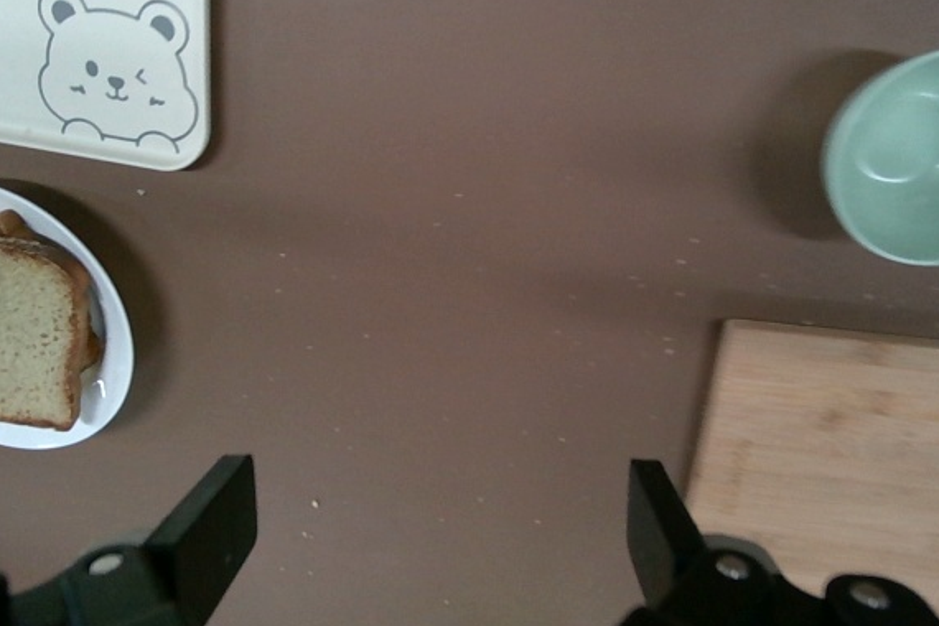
required lateral move for the green bowl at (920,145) - Right
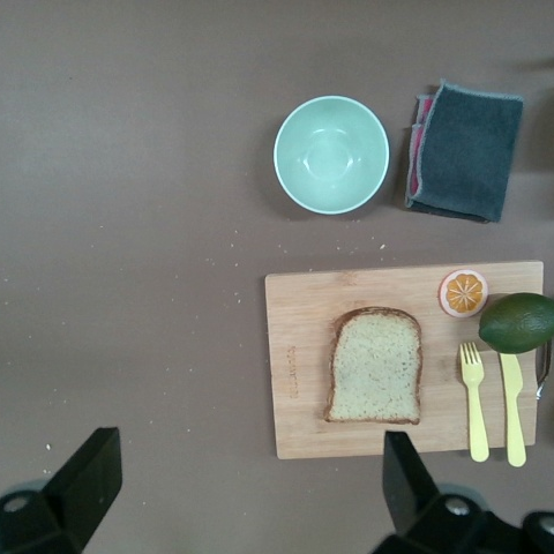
required lateral move for the wooden cutting board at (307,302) - Right
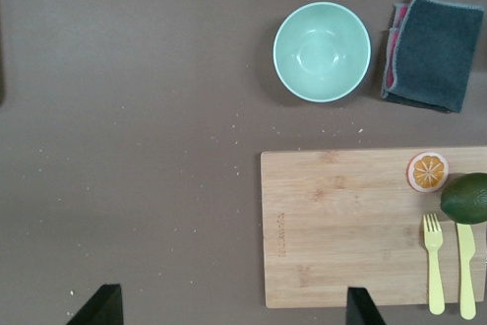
required lateral move for the green bowl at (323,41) - Right
